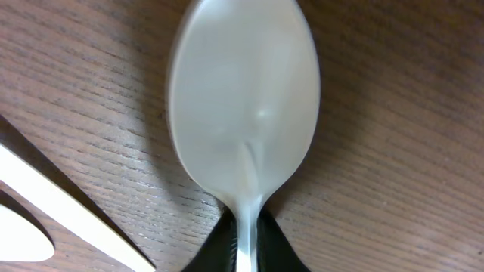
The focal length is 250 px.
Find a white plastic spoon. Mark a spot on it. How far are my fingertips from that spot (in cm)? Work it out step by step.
Where the fingertips would meet: at (241, 223), depth ≈ 9.5 cm
White plastic spoon: at (244, 93), depth ≈ 6.9 cm
Forward = object depth − fingertip depth = 6.9 − 9.5 = -2.6 cm
Right of the fingertips ≈ 0.1 cm
Down from the fingertips ≈ -4.6 cm
Straight-line distance = √(forward² + right² + down²) = √((-2.6)² + 0.1² + (-4.6)²) = 5.3 cm
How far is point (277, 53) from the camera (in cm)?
6.4
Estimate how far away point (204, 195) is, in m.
0.09
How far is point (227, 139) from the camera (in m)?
0.07
